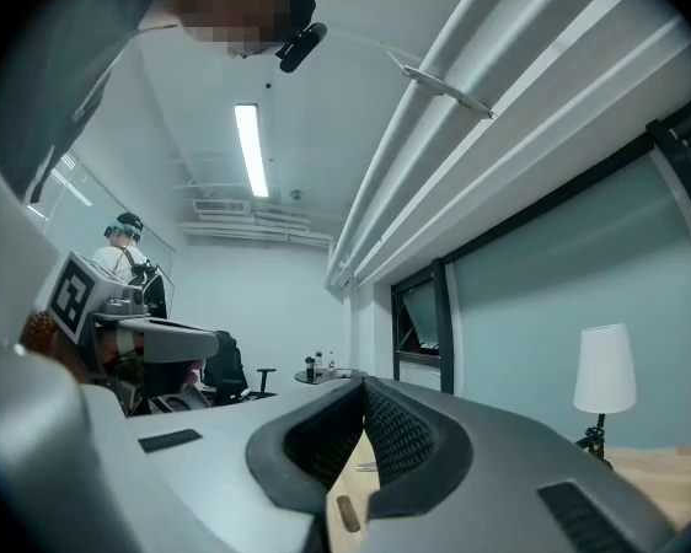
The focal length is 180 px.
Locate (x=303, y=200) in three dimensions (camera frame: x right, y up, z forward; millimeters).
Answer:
(-701, 1232, 2919)

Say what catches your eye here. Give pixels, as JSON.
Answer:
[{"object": "clip", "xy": [364, 466]}]

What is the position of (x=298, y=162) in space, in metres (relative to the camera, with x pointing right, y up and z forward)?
(-0.643, 1.501, 2.246)

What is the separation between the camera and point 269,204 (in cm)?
286.5

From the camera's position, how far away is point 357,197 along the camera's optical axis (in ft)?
3.931

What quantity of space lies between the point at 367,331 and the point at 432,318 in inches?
38.66

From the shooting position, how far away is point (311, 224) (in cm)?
313.3

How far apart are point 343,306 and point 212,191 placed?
2.823 metres

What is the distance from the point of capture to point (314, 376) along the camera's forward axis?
1777 millimetres

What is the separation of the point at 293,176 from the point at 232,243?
5.186 ft

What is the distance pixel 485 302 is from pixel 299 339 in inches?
99.58

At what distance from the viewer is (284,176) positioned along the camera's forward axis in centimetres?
245.3

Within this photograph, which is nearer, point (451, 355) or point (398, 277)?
point (451, 355)

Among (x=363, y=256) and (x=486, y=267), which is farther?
(x=363, y=256)

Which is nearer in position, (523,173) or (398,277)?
(523,173)

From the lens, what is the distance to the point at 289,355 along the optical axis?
2.664 meters

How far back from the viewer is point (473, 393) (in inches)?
39.60

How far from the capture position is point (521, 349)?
739mm
